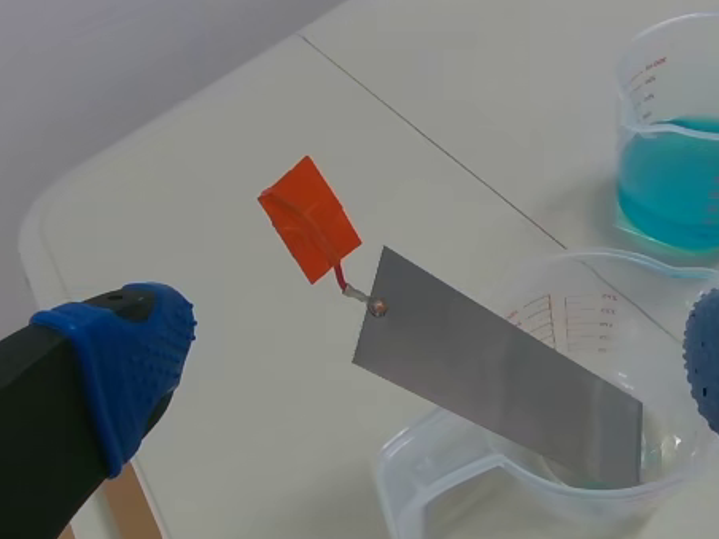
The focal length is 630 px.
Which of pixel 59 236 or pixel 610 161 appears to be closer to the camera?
pixel 610 161

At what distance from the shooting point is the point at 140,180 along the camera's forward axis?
470 millimetres

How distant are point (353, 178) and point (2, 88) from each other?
355 mm

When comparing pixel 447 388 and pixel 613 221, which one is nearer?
pixel 447 388

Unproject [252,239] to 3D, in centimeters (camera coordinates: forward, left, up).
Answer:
(40.6, 6.9, 1.9)

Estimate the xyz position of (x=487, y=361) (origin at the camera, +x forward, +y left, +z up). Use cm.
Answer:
(22.7, -4.7, -3.4)

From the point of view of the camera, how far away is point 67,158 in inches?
24.61

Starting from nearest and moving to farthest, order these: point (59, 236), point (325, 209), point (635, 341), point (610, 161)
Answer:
point (325, 209), point (635, 341), point (610, 161), point (59, 236)

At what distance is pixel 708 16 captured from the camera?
0.983 ft

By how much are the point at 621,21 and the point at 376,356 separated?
357 millimetres

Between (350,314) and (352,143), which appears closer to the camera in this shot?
(350,314)

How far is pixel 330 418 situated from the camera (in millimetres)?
317

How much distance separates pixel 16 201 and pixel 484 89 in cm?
46.6

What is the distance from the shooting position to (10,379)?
0.07 metres

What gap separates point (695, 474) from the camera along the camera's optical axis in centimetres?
25.2

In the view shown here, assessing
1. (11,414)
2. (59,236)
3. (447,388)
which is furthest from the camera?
(59,236)

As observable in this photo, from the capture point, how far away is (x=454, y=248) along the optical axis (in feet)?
1.18

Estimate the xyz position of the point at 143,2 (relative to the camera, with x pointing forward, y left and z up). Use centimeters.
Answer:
(58.1, 19.6, 24.3)

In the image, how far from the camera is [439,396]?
0.691 feet

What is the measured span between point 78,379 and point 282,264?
0.30 m

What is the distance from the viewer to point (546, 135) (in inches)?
15.41

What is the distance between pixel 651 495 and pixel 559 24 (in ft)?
1.10

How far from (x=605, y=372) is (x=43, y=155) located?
55.0 cm
